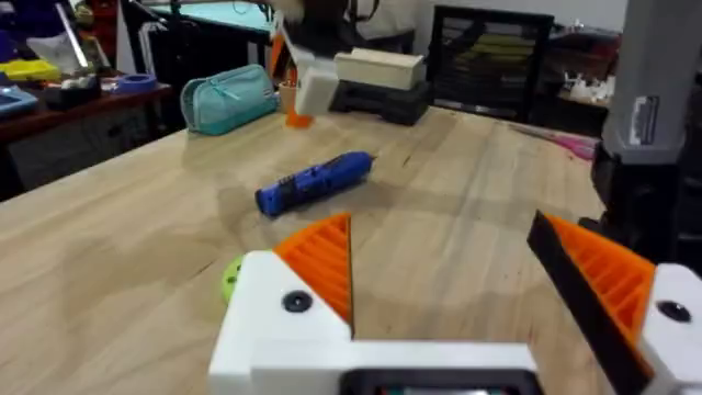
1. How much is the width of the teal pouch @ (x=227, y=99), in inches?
4.3
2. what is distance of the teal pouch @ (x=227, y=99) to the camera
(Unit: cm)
76.6
